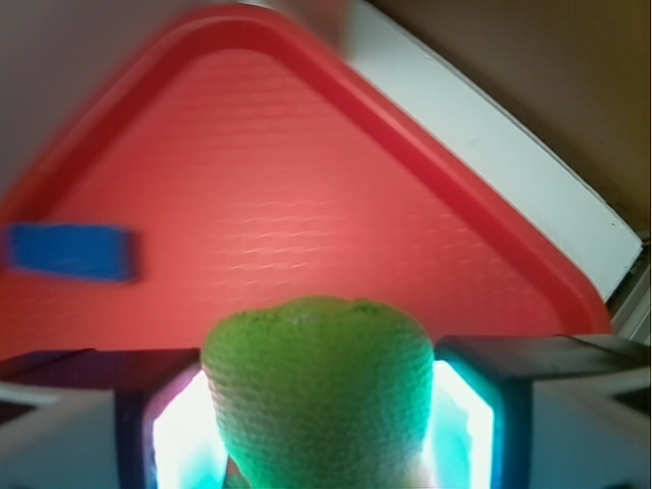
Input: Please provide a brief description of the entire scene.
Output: A gripper with brightly lit inner surfaces holds a green, textured object above a red tray. A small blue rectangular piece rests on the tray, and a white edge and a brown surface are visible beyond it.
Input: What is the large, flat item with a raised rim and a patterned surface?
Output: It is a red tray.
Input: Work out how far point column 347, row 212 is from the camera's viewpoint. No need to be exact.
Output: 179 mm.
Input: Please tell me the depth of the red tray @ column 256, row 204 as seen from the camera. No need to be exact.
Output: 179 mm.
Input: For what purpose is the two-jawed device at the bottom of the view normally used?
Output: It is normally used for grasping and holding objects.
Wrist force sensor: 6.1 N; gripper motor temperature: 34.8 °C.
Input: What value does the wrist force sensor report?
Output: 6.1 N
